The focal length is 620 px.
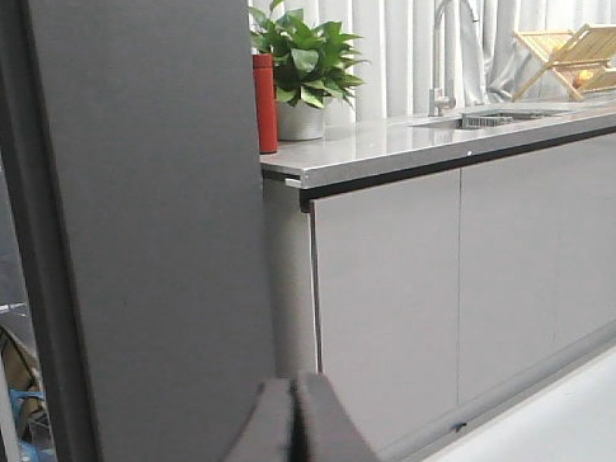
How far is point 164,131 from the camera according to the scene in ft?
2.818

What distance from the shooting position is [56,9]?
2.391 ft

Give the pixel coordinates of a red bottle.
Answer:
(263,100)

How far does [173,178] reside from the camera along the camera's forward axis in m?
0.878

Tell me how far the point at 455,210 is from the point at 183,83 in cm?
75.2

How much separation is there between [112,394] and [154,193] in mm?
279

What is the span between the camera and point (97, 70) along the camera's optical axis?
77.6cm

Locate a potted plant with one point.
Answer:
[304,59]

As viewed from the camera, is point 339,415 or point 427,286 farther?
point 427,286

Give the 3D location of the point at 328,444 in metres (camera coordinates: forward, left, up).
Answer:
(0.086, -0.003, -0.030)

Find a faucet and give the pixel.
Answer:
(438, 102)

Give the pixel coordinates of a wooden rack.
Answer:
(583,51)

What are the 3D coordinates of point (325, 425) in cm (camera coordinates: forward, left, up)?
(9.2, -0.3, -2.9)

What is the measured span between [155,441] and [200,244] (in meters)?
0.296

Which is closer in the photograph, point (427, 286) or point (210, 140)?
point (210, 140)

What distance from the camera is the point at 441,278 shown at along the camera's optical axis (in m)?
1.400

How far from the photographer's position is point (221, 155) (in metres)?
0.938

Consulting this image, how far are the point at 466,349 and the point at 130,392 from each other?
888 mm

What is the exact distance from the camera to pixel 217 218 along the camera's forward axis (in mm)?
948

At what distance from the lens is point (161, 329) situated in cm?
89.3

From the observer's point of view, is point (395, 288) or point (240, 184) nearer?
point (240, 184)
